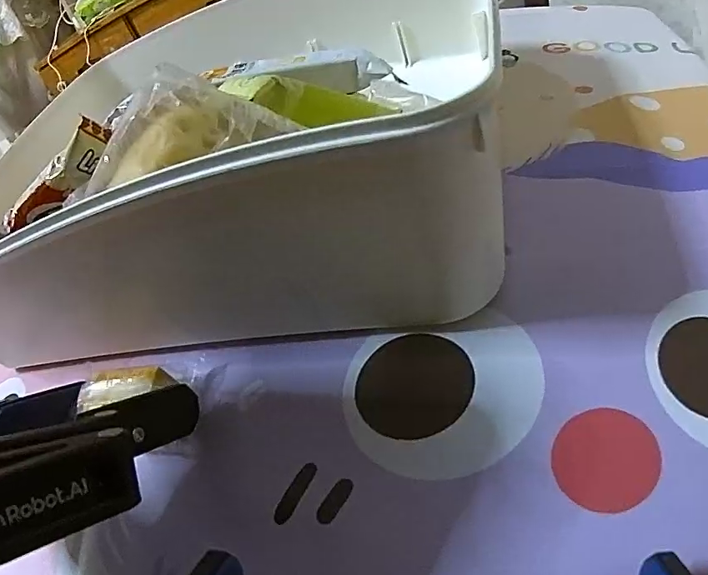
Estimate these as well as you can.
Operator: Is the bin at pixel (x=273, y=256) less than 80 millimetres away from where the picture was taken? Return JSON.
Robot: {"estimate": false}
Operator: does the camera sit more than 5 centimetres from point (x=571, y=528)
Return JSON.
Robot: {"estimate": true}
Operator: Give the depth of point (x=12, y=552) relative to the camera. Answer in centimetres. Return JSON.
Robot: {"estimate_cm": 7.8}
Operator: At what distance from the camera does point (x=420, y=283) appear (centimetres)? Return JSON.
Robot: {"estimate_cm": 15.6}
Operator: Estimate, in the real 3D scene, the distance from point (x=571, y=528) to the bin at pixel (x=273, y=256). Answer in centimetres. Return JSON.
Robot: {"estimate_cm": 11.7}
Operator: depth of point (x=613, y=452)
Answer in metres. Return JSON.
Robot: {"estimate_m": 0.128}
